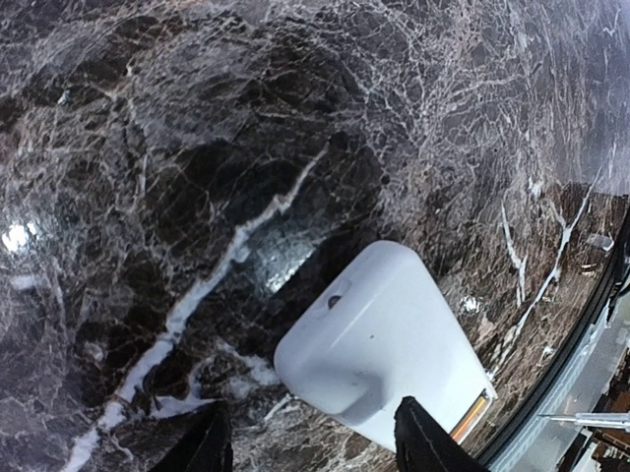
lens-to-spot at (547, 109) distance (cm) ... 14.9
lens-to-spot at (198, 125) distance (cm) ... 7.7
farther from lens, the spot at (368, 255) or the spot at (588, 274) ... spot at (588, 274)
less depth (the spot at (564, 150) vs the spot at (174, 363)) ... spot at (174, 363)
range to the spot at (447, 144) (cm) ... 11.5
range the spot at (198, 125) to the spot at (588, 274) (cm) ... 32.5
the spot at (368, 255) → the spot at (564, 150) length (cm) ... 17.1
Euclidean distance the spot at (547, 109) to the spot at (447, 144) (cm) ... 9.9
